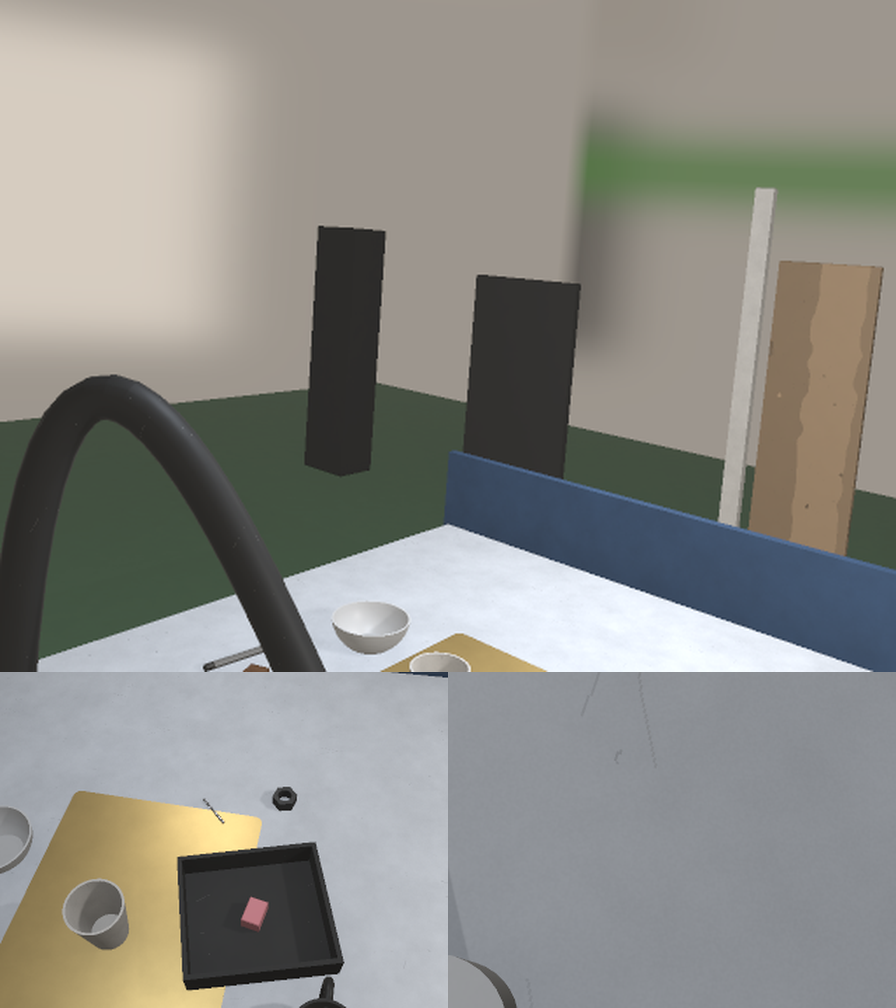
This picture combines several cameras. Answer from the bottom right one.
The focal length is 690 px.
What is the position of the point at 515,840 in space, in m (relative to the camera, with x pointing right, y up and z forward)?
(-0.031, 0.000, 0.138)

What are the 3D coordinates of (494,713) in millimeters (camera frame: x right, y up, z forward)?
(-37, 26, 143)

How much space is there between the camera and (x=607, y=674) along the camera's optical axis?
148mm

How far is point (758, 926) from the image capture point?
14.2 cm

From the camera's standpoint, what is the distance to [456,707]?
14.2cm

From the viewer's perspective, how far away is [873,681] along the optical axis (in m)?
0.16

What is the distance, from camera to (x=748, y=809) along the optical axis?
5.78 inches

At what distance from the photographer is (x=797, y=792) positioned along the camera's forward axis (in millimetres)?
149

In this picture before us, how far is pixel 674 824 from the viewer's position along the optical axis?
144 mm

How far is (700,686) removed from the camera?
0.496 feet

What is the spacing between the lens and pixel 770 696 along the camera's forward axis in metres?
0.15

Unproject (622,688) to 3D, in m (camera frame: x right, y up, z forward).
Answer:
(-0.011, 0.033, 0.148)
